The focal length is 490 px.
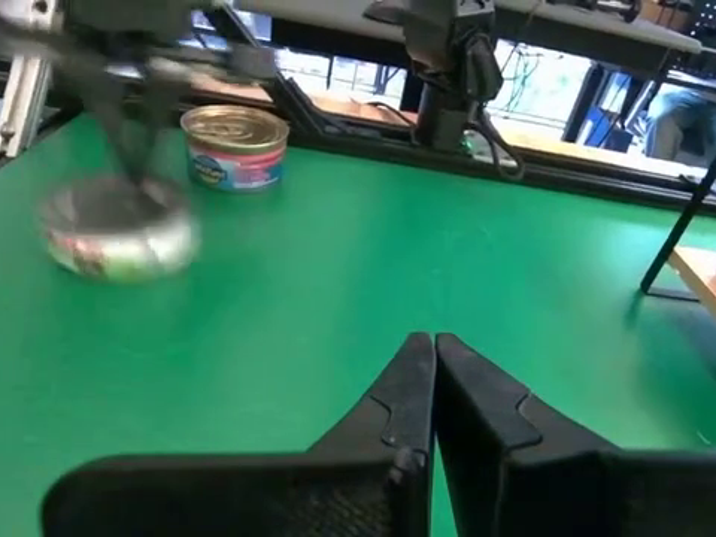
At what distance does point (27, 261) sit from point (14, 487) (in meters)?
0.154

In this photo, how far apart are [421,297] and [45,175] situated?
0.997ft

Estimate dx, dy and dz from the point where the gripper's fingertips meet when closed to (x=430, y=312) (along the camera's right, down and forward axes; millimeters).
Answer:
(32, 11, 213)

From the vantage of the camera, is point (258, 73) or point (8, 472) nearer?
point (8, 472)

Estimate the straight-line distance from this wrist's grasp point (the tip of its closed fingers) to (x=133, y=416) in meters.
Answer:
0.176

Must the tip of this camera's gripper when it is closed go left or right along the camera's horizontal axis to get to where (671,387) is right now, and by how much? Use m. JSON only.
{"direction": "right", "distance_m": 0.186}

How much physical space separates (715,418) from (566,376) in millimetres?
94

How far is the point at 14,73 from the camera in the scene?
401 millimetres

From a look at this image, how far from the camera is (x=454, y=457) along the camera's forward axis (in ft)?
0.271

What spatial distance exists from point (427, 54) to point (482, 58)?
5.3 centimetres

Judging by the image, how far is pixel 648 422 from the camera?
0.270 metres

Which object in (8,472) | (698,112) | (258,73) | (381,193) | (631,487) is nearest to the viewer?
(631,487)

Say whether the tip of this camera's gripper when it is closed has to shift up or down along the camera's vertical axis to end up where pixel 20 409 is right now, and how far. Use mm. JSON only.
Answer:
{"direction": "down", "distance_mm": 44}

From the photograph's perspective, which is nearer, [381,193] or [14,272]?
[14,272]

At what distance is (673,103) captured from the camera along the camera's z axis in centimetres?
248.3

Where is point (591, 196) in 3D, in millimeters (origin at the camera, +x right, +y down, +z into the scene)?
(266, -82, 532)

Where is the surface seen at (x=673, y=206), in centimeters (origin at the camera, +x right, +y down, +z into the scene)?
(36.5, -7.2, 53.3)

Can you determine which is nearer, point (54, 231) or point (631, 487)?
point (631, 487)

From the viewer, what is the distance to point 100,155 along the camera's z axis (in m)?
0.423

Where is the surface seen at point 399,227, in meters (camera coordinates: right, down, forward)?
(0.035, -0.034, 0.406)

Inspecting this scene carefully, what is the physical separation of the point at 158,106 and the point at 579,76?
2.931m

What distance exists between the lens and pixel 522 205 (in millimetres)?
484

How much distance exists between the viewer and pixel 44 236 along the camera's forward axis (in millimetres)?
324

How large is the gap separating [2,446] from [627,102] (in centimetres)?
302.7

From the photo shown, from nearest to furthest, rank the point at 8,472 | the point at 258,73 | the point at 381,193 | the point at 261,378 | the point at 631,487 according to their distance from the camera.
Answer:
the point at 631,487
the point at 8,472
the point at 261,378
the point at 258,73
the point at 381,193

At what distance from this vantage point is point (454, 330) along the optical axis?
0.310m

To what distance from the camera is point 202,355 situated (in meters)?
0.262
